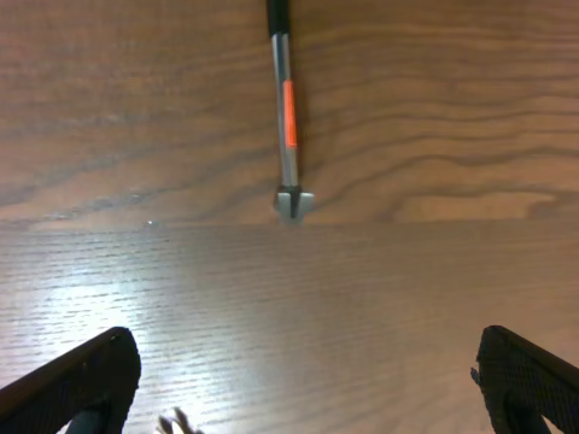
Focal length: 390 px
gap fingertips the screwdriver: 15 cm
